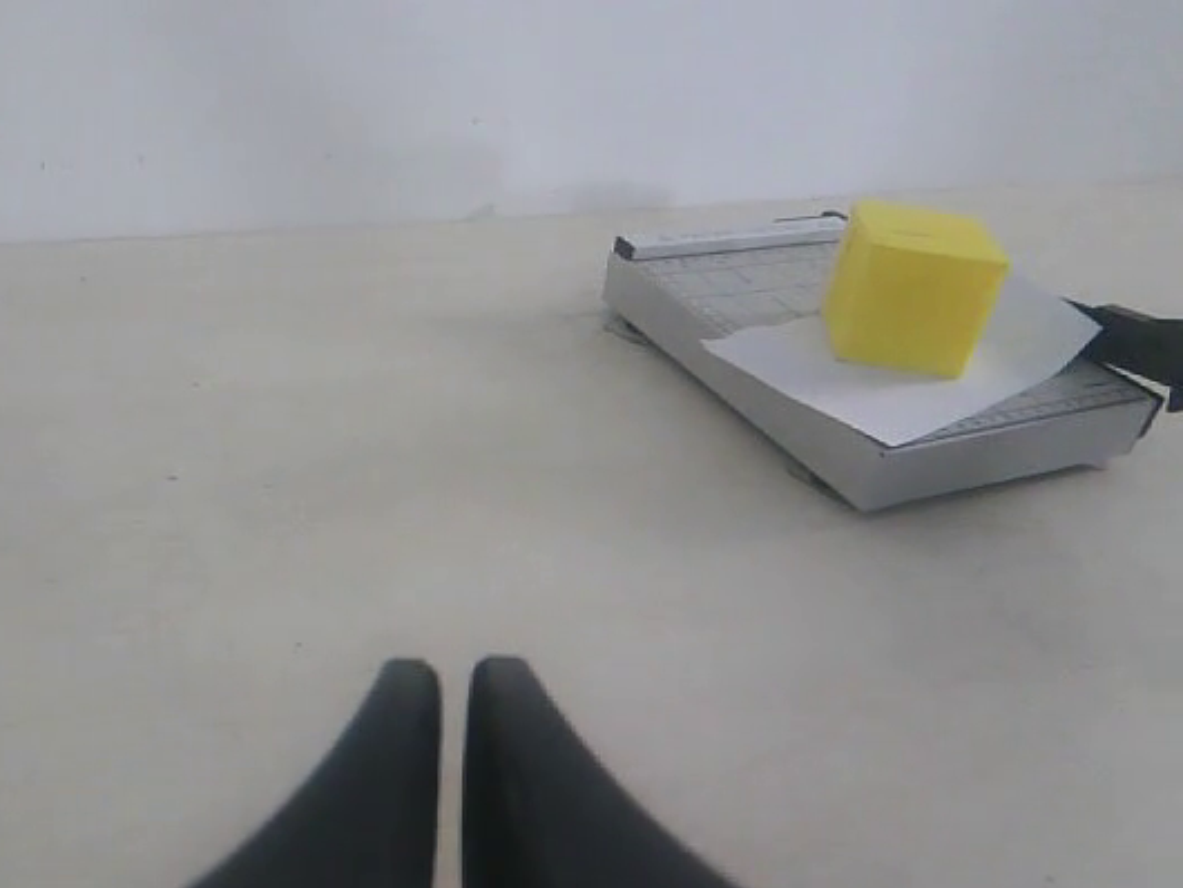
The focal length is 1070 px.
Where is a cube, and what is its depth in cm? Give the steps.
Pixel: (918, 277)
Opposite edges: (900, 368), (929, 210)
Apparent span = √((929 - 900)² + (368 - 210)²) = 161 px
True span ≈ 8.1 cm
Depth = focal length · true span / apparent span = 1070 · 8.1 / 161 = 53.8 cm
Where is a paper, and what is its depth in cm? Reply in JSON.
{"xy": [1036, 333], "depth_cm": 56.0}
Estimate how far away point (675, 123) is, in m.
0.76
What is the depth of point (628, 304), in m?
0.61
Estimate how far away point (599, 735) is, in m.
0.36
